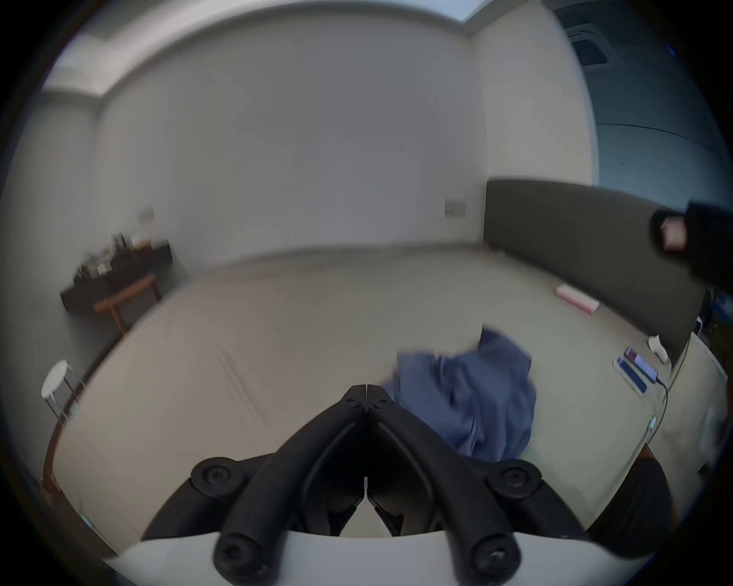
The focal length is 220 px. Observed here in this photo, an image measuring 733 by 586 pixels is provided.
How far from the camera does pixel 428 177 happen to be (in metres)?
1.231

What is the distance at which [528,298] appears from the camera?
26.68 inches

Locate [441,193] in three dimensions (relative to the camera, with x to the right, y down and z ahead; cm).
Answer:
(49.3, -66.6, 128.8)

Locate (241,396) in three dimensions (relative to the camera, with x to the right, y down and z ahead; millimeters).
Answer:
(-248, 203, 352)

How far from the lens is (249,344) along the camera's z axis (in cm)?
50.4

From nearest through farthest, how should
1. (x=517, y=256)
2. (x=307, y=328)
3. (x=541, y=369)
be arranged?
(x=541, y=369)
(x=307, y=328)
(x=517, y=256)

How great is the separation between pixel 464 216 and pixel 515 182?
450 millimetres

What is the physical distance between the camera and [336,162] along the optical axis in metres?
1.106

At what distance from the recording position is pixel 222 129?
2.823ft

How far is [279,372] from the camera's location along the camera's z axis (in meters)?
0.421

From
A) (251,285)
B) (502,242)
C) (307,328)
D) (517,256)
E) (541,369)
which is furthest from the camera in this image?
(502,242)

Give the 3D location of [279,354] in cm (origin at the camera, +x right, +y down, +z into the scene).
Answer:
(-20.7, 14.3, 47.4)

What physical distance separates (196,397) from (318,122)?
1.377 m

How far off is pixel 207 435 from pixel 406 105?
1.690 metres

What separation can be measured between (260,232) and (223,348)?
91.8 cm

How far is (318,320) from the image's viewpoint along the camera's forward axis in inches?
23.88

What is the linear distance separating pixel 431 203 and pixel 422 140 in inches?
16.50

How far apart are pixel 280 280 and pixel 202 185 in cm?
89.6

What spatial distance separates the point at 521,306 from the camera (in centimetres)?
63.1

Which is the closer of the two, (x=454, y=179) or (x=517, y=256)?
(x=517, y=256)

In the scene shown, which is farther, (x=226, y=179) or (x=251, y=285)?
(x=226, y=179)

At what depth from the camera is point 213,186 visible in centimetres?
100.3

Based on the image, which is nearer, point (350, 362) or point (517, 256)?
point (350, 362)
